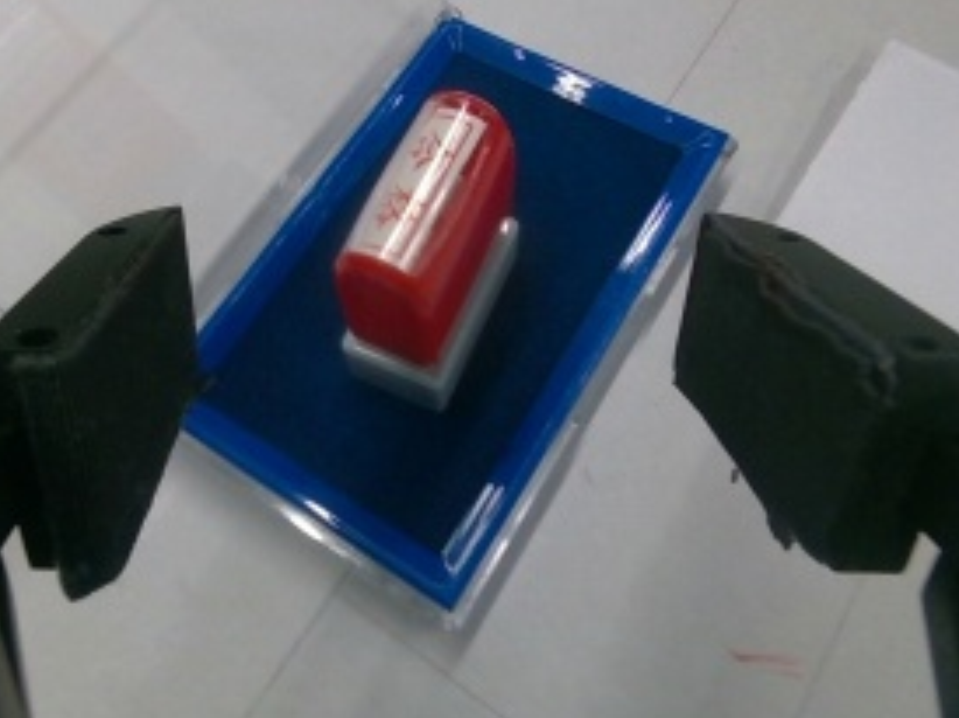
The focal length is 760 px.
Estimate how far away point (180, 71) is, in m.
0.228
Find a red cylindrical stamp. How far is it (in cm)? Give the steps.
Location: (411, 257)
Edges: (371, 345), (489, 103)
Span in pixels = √((489 - 371)² + (345 - 103)²) = 269 px
Real span ≈ 5.2 cm
Distance = focal length · real span / span in pixels = 760 · 5.2 / 269 = 14.7 cm
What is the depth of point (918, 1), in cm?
21.8
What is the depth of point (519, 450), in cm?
16.4
